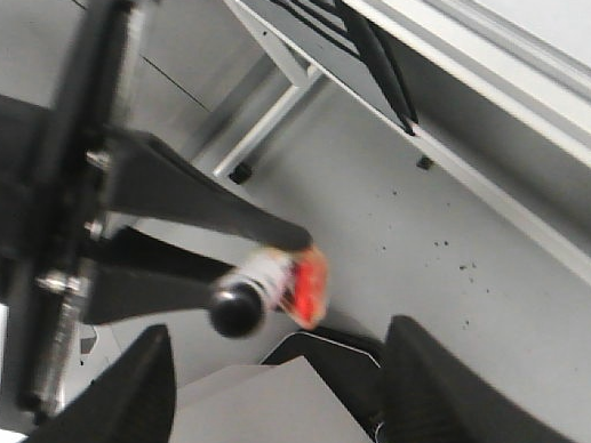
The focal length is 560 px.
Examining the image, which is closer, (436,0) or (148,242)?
(148,242)

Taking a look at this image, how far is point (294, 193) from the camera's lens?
4.250 feet

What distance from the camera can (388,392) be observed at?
0.111m

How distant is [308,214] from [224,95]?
13.60 inches

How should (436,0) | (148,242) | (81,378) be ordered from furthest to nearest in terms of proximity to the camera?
(81,378) > (436,0) > (148,242)

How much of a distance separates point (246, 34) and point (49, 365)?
1112mm

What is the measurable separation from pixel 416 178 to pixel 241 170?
1.355 ft

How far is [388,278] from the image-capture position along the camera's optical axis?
114.4 cm

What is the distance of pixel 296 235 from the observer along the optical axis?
0.193 m

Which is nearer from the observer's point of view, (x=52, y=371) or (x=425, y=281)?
(x=52, y=371)

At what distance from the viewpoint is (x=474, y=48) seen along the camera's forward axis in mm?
338

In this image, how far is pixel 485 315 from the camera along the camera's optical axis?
104.4 centimetres

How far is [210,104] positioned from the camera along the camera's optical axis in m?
1.302

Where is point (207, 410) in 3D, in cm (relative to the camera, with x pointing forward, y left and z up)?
(74.0, 11.6, -24.8)

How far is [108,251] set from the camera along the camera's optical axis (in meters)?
0.185

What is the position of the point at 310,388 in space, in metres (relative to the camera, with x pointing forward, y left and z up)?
(0.913, -0.024, -0.270)

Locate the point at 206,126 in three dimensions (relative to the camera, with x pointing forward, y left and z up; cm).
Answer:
(135.0, 21.7, 23.2)

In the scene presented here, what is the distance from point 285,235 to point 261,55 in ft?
3.801

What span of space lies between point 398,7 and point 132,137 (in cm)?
25.6

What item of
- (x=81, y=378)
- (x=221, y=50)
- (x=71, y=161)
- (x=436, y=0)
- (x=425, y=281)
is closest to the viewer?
(x=71, y=161)

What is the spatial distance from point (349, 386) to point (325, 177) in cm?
46.6

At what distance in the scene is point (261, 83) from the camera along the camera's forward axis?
1356 mm

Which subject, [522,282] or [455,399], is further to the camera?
[522,282]
